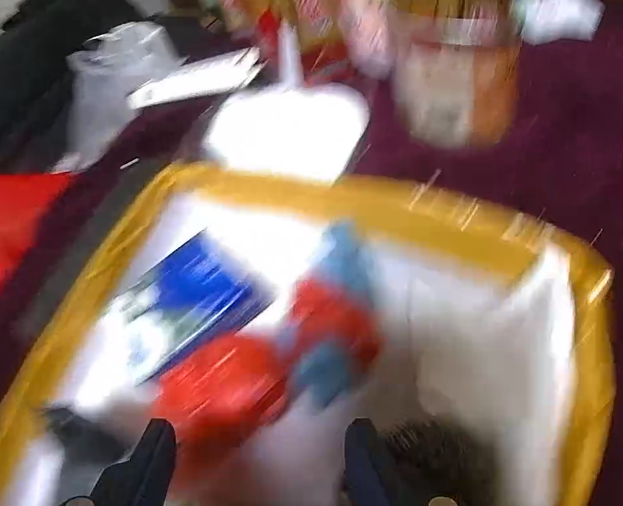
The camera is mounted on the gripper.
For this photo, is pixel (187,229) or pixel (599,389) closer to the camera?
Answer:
pixel (599,389)
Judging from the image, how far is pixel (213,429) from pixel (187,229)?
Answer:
around 11.1 centimetres
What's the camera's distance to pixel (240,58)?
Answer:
around 31.3 centimetres
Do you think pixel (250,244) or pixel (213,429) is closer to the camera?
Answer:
pixel (213,429)
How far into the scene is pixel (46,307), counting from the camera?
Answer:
around 22.7 centimetres
